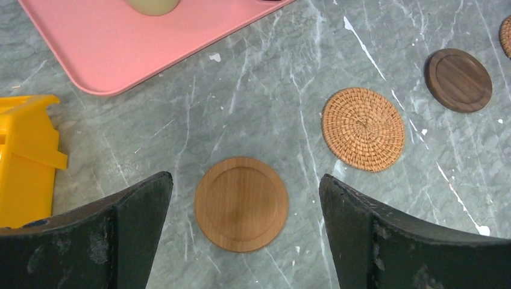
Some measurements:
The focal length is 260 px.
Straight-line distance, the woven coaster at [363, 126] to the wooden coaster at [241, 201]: 6.2 in.
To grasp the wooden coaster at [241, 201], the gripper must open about 3.5 in.
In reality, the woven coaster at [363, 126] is 3.9 in wide.
